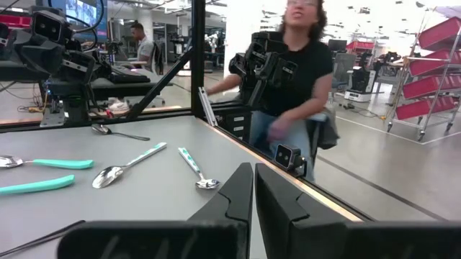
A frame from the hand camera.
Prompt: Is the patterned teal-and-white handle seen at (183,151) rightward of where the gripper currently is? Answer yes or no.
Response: No

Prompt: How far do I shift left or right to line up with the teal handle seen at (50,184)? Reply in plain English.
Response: 0.31 m to the left to line up with the teal handle seen at (50,184).

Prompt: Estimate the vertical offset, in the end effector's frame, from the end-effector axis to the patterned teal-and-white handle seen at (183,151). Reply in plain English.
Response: The TCP, moving up or down in the end effector's frame to center on the patterned teal-and-white handle seen at (183,151), needs to go 0.17 m down.

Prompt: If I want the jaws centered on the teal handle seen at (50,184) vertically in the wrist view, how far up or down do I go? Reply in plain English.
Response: Move 0.16 m down.

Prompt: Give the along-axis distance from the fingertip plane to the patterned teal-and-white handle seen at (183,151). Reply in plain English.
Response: About 0.39 m.

